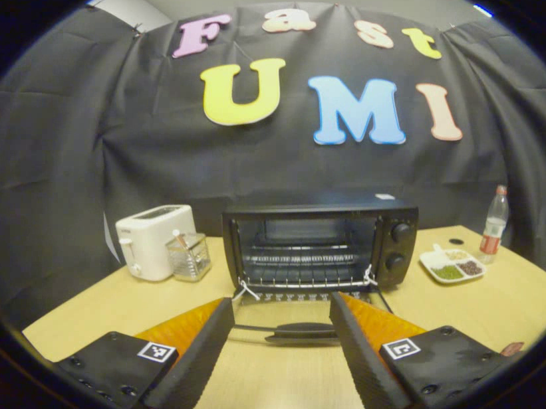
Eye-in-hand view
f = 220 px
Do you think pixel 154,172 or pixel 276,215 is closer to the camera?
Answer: Pixel 276,215 is nearer the lens.
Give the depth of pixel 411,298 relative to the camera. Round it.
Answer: The camera is 34 cm from pixel 411,298.
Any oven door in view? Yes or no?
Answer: yes
